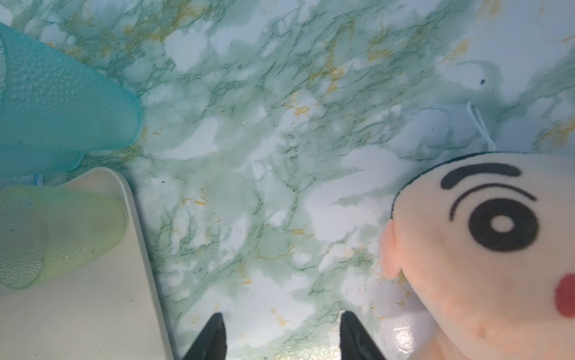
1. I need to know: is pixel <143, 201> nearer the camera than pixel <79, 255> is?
no
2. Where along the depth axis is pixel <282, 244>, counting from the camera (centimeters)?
about 22.4 centimeters
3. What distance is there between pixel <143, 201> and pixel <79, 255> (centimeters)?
about 6.8 centimeters
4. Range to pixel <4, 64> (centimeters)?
about 15.3 centimeters
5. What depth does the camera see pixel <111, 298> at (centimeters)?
about 27.0 centimeters
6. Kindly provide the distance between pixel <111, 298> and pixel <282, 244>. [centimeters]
about 19.4 centimeters
